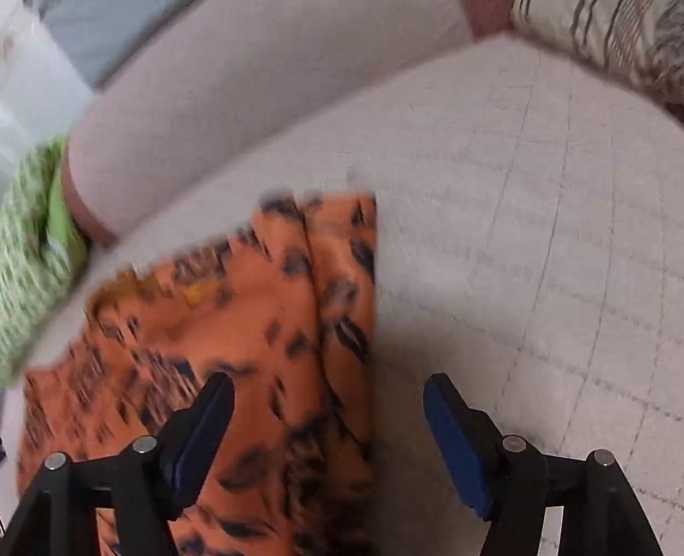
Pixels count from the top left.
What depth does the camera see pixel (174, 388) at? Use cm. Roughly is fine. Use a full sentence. Pixel (174, 388) is at a depth of 21cm.
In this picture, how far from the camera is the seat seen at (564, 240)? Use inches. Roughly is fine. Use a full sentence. The distance between the lens and the seat seen at (564, 240) is 6in.
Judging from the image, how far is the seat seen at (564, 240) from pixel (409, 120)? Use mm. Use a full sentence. The distance of the seat seen at (564, 240) from pixel (409, 120) is about 176mm.
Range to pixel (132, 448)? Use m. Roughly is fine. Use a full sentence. The estimated depth of pixel (132, 448) from the camera is 0.06m.
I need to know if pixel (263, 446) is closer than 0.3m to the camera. yes
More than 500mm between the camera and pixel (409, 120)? no
